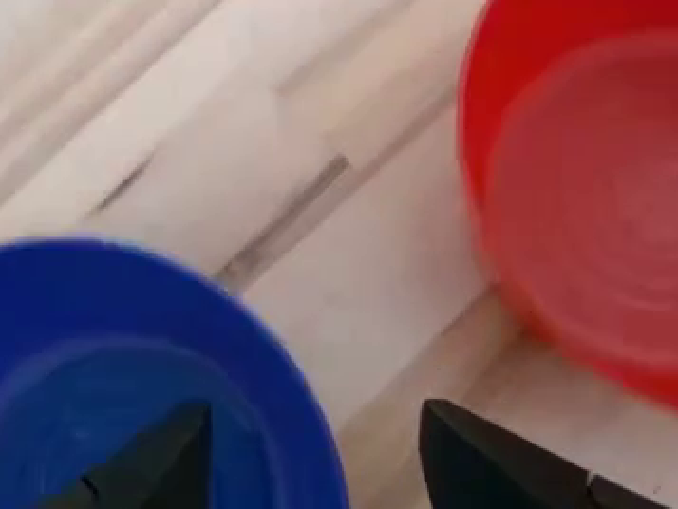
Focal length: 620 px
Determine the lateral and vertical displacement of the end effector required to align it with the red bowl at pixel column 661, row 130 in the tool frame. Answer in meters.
right by 0.096; up by 0.049
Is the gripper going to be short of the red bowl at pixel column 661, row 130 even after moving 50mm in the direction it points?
Yep
